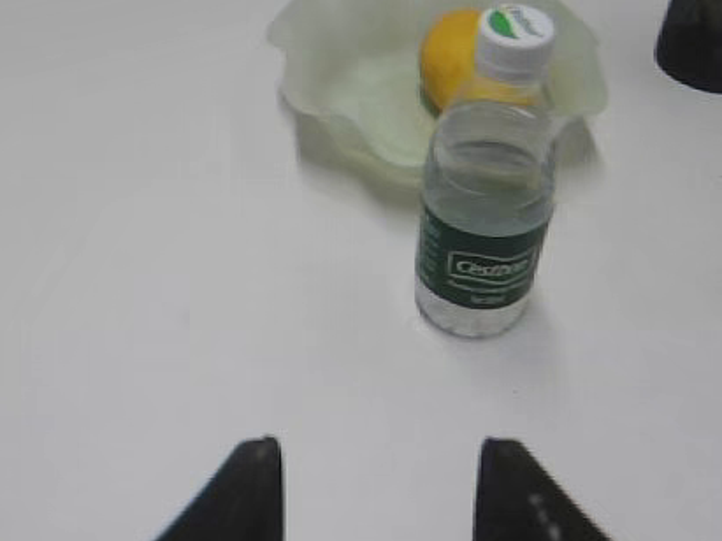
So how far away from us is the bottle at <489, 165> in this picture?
37.1 centimeters, roughly.
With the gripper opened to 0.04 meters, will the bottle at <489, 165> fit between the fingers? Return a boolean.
false
